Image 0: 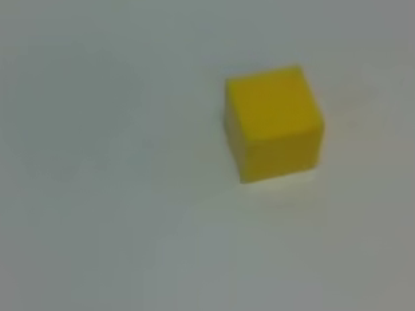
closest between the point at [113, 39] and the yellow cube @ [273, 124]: the yellow cube @ [273, 124]
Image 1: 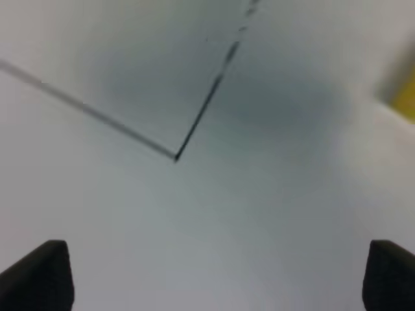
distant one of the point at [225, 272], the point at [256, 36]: the point at [225, 272]
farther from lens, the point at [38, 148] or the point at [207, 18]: the point at [38, 148]
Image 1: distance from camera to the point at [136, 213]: 24.3 cm
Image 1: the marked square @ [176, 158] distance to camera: 23.0 cm
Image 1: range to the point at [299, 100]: 21.0 cm
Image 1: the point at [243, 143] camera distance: 22.0 cm
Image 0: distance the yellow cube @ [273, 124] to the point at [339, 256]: 6.7 cm
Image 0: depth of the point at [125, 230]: 38.0 cm
